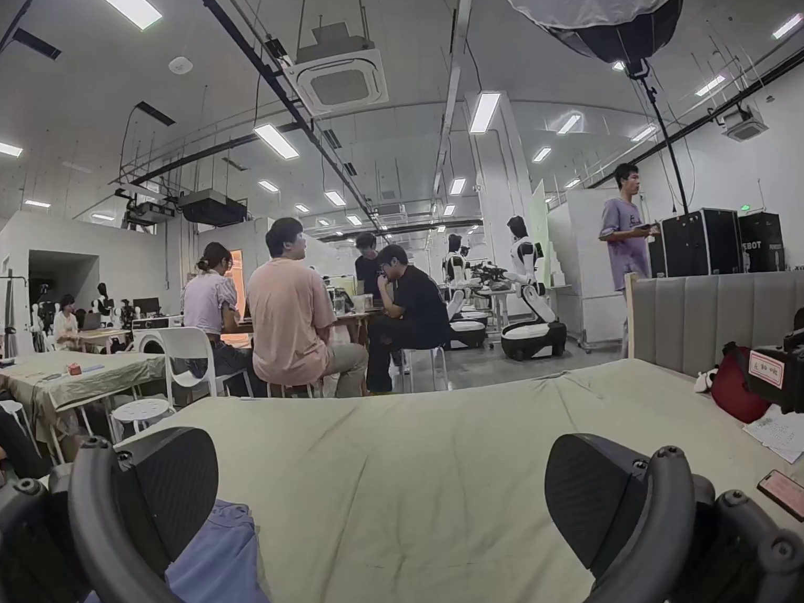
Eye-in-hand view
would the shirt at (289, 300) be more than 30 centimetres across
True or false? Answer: true
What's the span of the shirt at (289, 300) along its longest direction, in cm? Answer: roughly 70 centimetres
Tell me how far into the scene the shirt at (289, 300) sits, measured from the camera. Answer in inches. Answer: roughly 60 inches
